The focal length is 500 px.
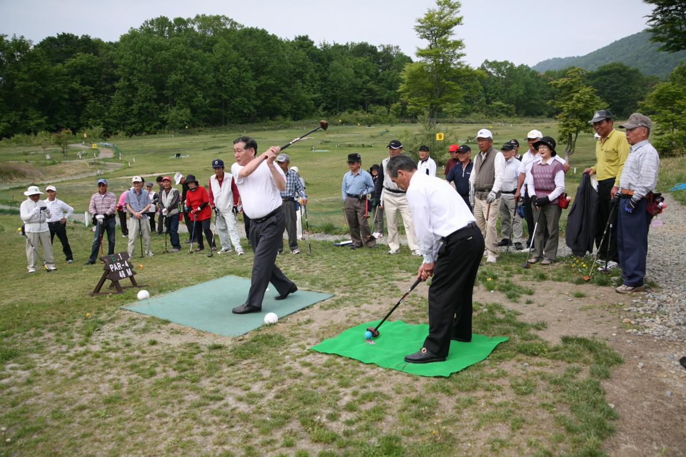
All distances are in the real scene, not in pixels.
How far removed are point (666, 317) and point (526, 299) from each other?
182cm

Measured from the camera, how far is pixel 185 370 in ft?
18.7

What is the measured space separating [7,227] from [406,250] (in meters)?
15.7

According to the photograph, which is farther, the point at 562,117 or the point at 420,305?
the point at 562,117

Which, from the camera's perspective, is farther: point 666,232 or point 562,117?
point 562,117

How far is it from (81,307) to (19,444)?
4318 mm

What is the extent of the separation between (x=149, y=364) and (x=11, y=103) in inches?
3354

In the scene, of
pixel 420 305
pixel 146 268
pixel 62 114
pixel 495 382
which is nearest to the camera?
pixel 495 382

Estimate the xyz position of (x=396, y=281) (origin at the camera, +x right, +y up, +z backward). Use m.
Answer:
(0.96, -0.96, -8.95)

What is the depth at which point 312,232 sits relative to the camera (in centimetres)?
1577

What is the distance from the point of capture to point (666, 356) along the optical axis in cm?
526

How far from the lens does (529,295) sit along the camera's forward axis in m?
7.70

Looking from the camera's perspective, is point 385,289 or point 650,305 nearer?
point 650,305

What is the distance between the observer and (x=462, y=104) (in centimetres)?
7225

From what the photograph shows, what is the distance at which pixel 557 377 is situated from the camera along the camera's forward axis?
4.85 meters

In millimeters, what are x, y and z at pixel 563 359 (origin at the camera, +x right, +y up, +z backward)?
(2338, -1392, -5297)

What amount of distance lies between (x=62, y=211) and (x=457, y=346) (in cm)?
1155

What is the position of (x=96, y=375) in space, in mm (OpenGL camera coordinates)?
(-2816, -1674, -5699)

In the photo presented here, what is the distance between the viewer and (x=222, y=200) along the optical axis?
41.1 feet

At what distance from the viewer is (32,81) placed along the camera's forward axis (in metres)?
73.7

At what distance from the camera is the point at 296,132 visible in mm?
70188

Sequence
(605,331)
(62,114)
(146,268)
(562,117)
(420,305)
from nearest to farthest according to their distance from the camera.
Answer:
(605,331), (420,305), (146,268), (562,117), (62,114)

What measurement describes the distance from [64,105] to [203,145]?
3640cm
